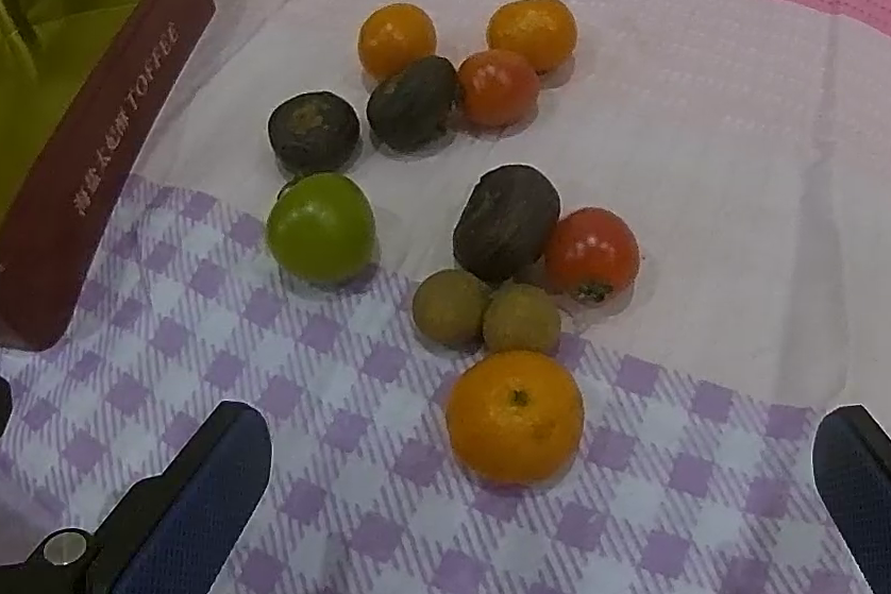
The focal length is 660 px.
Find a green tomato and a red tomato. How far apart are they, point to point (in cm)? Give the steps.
Green tomato: pixel (321, 228), depth ≈ 20.1 cm
Red tomato: pixel (590, 250), depth ≈ 20.2 cm
Difference across the image ≈ 8.5 cm
Depth difference = 20.2 − 20.1 = 0.1 cm
Straight-line distance = √(difference across the image² + depth difference²) = √(8.5² + 0.1²) = 8.5 cm
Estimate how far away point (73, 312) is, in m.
0.207
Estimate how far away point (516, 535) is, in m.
0.170
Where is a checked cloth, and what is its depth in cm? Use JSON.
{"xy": [750, 560], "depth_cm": 16.4}
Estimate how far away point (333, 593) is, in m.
0.155
